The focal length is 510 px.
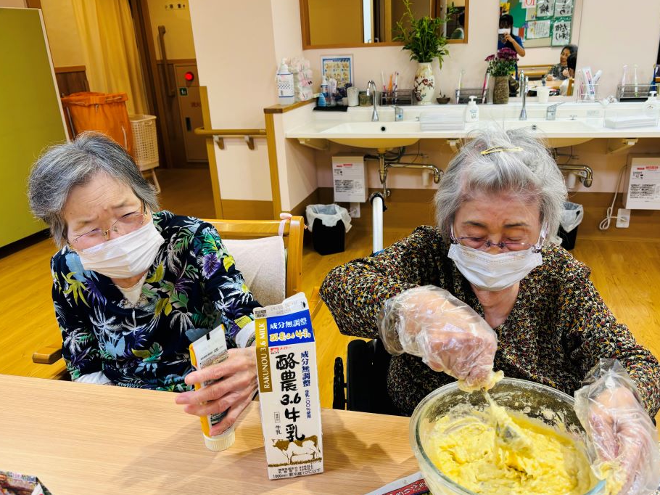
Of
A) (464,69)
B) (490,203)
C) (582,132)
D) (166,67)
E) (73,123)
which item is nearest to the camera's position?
(490,203)

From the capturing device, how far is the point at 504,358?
1118mm

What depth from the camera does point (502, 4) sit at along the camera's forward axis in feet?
11.8

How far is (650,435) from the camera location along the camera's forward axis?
0.75 meters

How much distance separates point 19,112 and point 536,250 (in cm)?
439

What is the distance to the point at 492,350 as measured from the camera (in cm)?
83

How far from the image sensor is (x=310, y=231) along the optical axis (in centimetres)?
405

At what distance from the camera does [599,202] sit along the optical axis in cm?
390

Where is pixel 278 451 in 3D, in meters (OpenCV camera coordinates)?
(-0.08, 0.34, 0.84)

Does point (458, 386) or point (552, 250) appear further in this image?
point (552, 250)

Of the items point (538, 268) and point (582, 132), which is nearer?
point (538, 268)

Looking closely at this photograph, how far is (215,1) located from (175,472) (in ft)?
11.6

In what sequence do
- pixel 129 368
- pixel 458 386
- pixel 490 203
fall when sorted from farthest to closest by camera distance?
pixel 129 368
pixel 490 203
pixel 458 386

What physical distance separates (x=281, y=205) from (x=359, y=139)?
756 mm

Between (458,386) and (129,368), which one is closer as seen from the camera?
(458,386)

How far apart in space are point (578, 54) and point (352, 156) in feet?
5.79

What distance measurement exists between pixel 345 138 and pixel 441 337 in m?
2.85

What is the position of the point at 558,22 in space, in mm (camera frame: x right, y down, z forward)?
(1597, -1575, 3549)

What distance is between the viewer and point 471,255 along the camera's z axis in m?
1.09

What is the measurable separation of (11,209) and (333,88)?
275cm

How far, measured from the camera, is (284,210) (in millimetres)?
3773

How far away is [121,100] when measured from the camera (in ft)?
17.2

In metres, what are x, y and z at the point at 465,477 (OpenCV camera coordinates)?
(0.20, 0.35, 0.76)
